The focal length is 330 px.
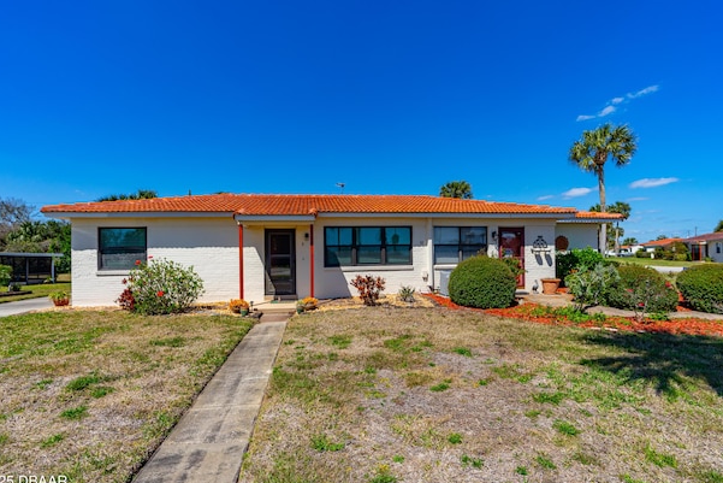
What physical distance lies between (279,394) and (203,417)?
86 cm

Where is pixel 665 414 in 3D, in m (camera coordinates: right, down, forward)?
(3.20, 1.83, 3.45)

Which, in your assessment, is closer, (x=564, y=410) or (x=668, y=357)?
(x=564, y=410)

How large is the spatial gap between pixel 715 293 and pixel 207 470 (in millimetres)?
11647

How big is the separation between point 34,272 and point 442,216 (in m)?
28.5

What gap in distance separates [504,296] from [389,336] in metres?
4.34

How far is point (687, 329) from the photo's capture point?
22.8 ft

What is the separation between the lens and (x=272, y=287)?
36.3ft

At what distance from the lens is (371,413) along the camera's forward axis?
348 centimetres

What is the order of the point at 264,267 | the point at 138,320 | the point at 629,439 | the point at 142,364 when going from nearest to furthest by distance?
the point at 629,439, the point at 142,364, the point at 138,320, the point at 264,267

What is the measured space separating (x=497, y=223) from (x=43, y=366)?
1251 centimetres

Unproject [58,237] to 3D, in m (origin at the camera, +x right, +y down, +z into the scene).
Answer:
(-27.78, -0.30, 29.22)

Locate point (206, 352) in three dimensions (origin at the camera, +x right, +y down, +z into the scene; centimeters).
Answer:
(-273, 195, 562)

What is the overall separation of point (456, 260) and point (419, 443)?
9.51 meters

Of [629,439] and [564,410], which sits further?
[564,410]

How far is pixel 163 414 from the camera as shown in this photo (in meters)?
3.45

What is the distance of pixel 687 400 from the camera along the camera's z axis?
12.4ft

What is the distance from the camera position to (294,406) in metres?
3.63

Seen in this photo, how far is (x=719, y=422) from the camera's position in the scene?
3305mm

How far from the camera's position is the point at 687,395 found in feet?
12.8

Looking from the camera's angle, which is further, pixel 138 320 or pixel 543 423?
pixel 138 320

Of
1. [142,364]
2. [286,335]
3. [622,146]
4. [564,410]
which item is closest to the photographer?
[564,410]

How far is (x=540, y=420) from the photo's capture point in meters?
3.33
